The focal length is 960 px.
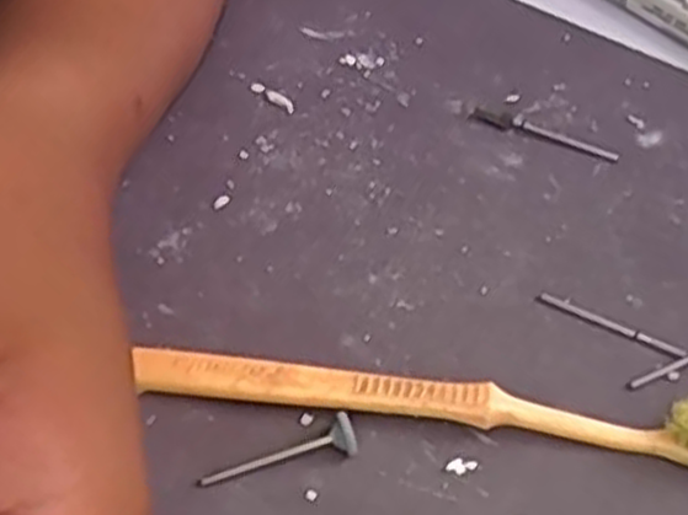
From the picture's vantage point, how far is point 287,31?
361mm

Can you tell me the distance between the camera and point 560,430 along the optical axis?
247 mm

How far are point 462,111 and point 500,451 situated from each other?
136 mm

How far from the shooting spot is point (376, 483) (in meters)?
0.242

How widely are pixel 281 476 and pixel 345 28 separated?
0.190 metres

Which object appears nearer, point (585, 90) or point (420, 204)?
point (420, 204)

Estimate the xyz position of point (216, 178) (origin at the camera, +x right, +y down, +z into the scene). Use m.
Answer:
(-0.041, -0.026, 0.311)

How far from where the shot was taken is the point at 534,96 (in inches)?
13.58

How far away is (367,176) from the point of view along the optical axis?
1.026 ft

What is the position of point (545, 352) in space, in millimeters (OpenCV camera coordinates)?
(58, 27, 272)

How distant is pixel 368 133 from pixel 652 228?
0.099 meters

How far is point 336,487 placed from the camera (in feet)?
0.788

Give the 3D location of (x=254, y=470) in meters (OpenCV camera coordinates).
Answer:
(-0.022, 0.053, 0.242)

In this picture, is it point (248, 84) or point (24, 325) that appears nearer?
point (24, 325)

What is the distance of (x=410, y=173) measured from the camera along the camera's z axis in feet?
1.032

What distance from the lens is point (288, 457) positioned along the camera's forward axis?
0.244m

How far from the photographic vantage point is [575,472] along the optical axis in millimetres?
245

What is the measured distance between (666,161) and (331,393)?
0.154 meters

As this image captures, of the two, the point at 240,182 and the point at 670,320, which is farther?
the point at 240,182

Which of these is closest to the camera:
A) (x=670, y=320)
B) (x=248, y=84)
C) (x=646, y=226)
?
(x=670, y=320)

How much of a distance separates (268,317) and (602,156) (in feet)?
0.434

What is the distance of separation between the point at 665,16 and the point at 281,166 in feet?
0.564

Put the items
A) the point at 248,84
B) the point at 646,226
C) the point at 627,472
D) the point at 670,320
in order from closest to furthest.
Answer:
the point at 627,472 < the point at 670,320 < the point at 646,226 < the point at 248,84
